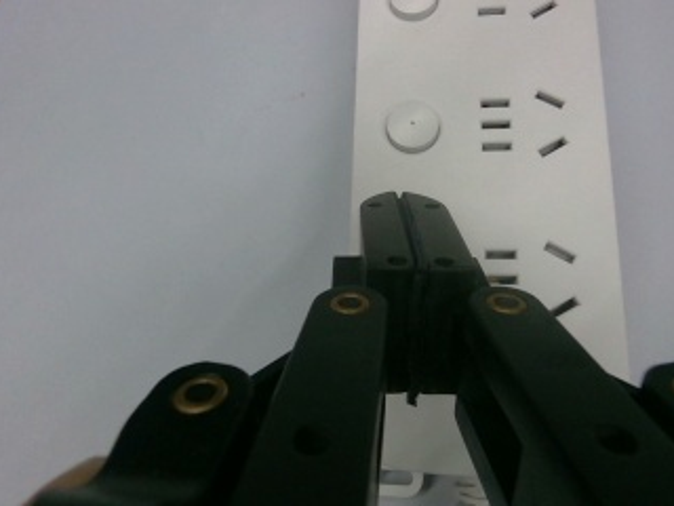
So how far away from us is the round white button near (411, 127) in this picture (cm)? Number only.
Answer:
12.9
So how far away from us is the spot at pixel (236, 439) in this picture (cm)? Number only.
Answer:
5.6
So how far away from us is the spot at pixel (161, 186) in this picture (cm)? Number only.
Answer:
18.1
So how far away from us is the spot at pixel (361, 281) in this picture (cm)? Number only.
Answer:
9.0
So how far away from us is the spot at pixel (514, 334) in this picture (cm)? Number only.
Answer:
6.9
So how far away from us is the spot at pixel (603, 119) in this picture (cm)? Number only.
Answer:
12.0
